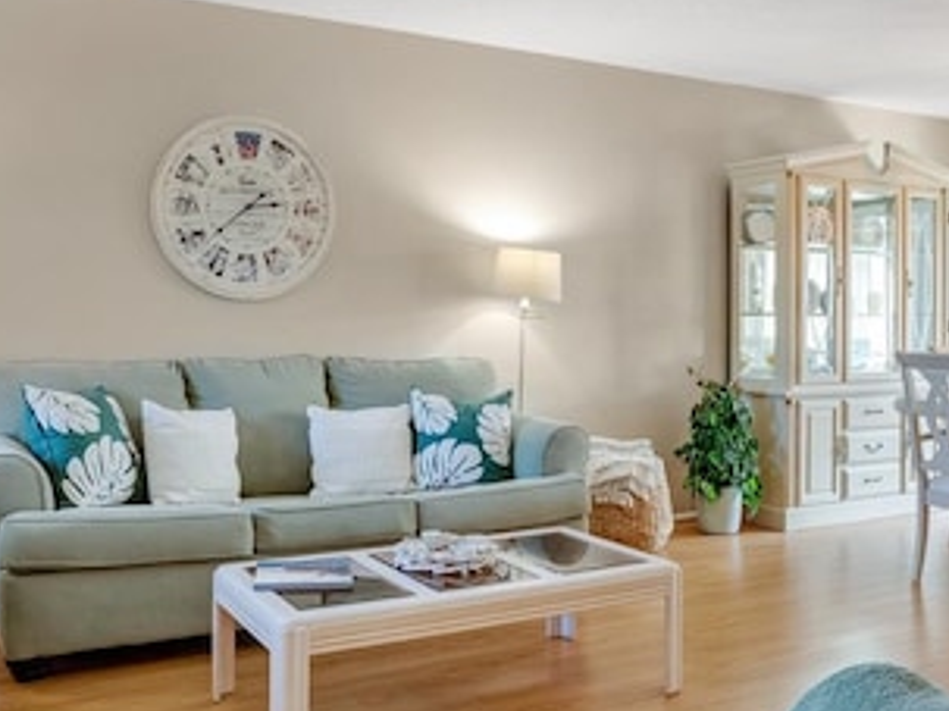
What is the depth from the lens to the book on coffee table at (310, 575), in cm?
275.6
